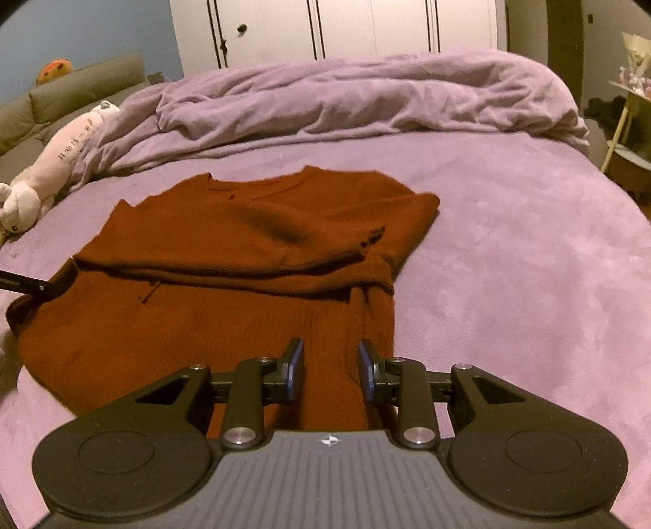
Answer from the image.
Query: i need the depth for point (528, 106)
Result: approx. 460 mm
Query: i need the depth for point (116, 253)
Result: approx. 302 mm
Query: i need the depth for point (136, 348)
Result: approx. 206 mm
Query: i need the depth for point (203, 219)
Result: approx. 339 mm
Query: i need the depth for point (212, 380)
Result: approx. 87 mm
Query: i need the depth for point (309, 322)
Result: approx. 215 mm
